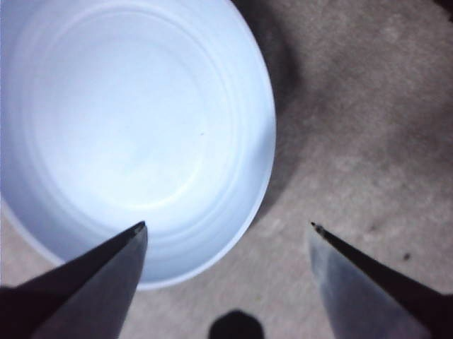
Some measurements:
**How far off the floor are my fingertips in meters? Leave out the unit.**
0.068

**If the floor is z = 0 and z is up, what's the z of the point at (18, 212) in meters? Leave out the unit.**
0.021

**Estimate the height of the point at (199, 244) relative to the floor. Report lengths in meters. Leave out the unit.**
0.015

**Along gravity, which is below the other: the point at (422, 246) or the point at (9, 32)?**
point at (422, 246)

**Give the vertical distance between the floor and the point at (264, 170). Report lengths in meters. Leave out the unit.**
0.026

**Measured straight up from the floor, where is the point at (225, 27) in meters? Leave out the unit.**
0.020

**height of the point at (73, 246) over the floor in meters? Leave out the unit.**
0.016

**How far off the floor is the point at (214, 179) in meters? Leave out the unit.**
0.000

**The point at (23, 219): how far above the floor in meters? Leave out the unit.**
0.022

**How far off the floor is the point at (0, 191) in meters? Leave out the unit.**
0.024

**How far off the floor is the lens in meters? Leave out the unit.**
0.188

